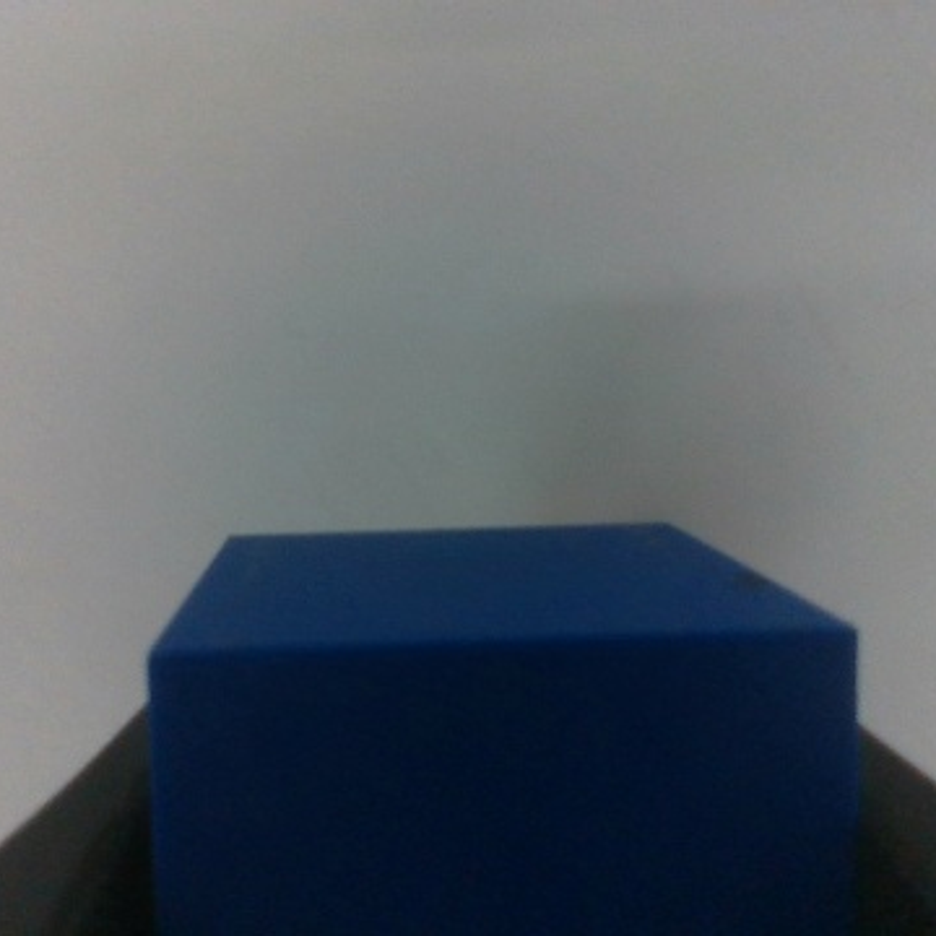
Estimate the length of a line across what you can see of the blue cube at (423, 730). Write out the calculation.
Real size ≈ 5.8 cm
Edges: (152, 730), (856, 730)
Apparent size = 856 - 152 = 704 px
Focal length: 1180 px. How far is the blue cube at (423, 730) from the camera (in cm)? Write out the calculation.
Distance from the camera = focal length · real size / apparent size = 1180 · 5.8 / 704 = 9.7 cm
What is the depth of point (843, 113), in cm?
33.9
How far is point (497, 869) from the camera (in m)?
0.094
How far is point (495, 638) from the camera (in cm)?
10.6
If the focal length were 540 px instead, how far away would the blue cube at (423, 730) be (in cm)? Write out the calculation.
Distance from the camera = focal length · real size / apparent size = 540 · 5.8 / 704 = 4.4 cm
